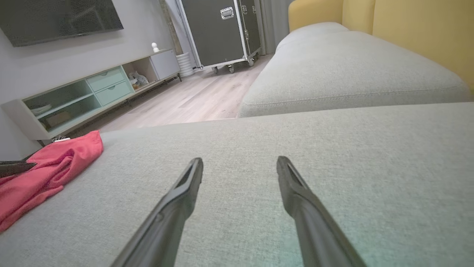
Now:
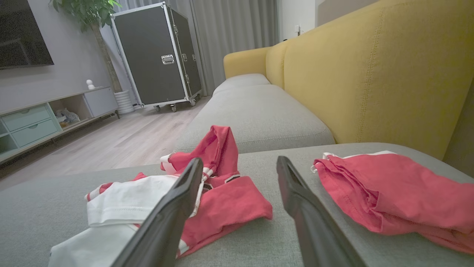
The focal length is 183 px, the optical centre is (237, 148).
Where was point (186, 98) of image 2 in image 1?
[245, 57]
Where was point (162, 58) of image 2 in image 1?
[221, 12]
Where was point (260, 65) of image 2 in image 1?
[334, 11]
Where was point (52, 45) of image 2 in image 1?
[120, 9]
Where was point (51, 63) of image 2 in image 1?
[121, 27]
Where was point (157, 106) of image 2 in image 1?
[215, 68]
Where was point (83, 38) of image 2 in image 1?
[146, 0]
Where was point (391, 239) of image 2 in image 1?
out of view
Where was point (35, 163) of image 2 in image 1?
[115, 120]
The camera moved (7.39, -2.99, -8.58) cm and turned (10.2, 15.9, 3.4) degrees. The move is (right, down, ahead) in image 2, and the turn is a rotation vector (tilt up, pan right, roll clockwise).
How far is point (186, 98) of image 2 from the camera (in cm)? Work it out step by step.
In image 1: (245, 57)
Lens distortion: small
With the camera's turn undone = (245, 57) rotated by (-10.2, -15.9, -3.4) degrees = (190, 94)
Parallax in x = 190 - 186 = 4 px, too small to triangulate
Depth ~ 252.2 cm
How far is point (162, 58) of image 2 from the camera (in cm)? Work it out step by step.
In image 1: (221, 12)
Lens distortion: small
With the camera's turn undone = (221, 12) rotated by (-10.2, -15.9, -3.4) degrees = (165, 53)
Parallax in y = 53 - 58 = -5 px, too small to triangulate
Depth ~ 230.8 cm
